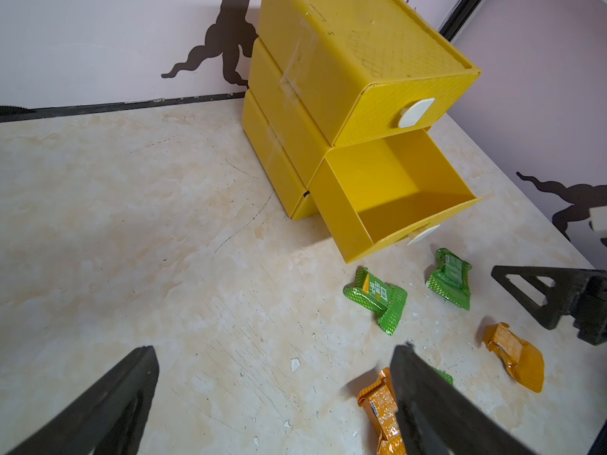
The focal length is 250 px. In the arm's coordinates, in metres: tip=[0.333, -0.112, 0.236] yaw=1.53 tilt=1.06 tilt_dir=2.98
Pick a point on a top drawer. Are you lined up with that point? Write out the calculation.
Top drawer: at (365, 60)
Going straight down, the gripper lands at: (225, 383)
Gap right in the picture ≈ 0.093 m
Gap up in the picture ≈ 0.234 m
Picture right, in the arm's axes = (cos(yaw), sin(yaw)) = (cos(1.53), sin(1.53)) = (0.041, 0.999)
Picture up, in the arm's axes = (-sin(yaw), cos(yaw)) = (-0.999, 0.041)
Move = gap right · picture right + gap up · picture up = 0.093 · (0.041, 0.999) + 0.234 · (-0.999, 0.041) = (-0.230, 0.103) m
New position = tip + move = (0.333, -0.112) + (-0.230, 0.103) = (0.103, -0.009) m
Length of the move = √((-0.230)² + 0.103²) = 0.252 m
Lined up (within 0.02 m)? 0.252 ≥ 0.02, so no
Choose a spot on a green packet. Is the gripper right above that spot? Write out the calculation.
Green packet: at (382, 297)
Going straight down, the gripper lands at: (225, 383)
Gap right in the picture ≈ 0.206 m
Gap up in the picture ≈ 0.095 m
Picture right, in the arm's axes = (cos(yaw), sin(yaw)) = (cos(1.53), sin(1.53)) = (0.041, 0.999)
Picture up, in the arm's axes = (-sin(yaw), cos(yaw)) = (-0.999, 0.041)
Move = gap right · picture right + gap up · picture up = 0.206 · (0.041, 0.999) + 0.095 · (-0.999, 0.041) = (-0.086, 0.210) m
New position = tip + move = (0.333, -0.112) + (-0.086, 0.210) = (0.247, 0.098) m
Length of the move = √((-0.086)² + 0.210²) = 0.227 m
Lined up (within 0.02 m)? 0.227 ≥ 0.02, so no
